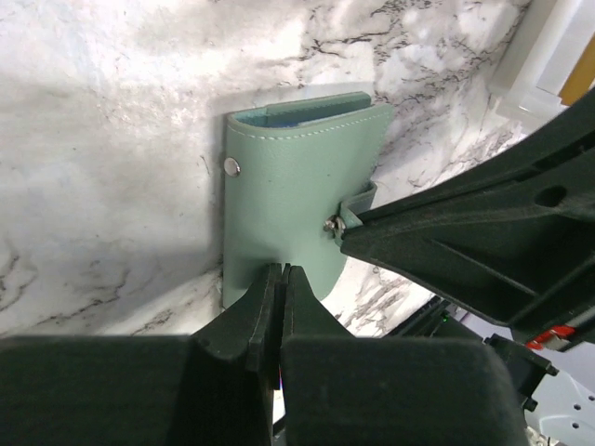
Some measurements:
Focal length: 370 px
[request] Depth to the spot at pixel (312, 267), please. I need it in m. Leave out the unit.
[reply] 0.176
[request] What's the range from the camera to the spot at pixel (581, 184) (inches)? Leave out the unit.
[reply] 4.5
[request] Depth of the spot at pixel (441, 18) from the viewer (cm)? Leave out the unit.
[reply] 17.2
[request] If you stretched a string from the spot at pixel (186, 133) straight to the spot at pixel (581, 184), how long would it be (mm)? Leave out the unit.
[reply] 125
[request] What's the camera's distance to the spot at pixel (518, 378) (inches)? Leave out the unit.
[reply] 16.0
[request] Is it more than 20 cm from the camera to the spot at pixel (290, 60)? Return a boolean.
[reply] false
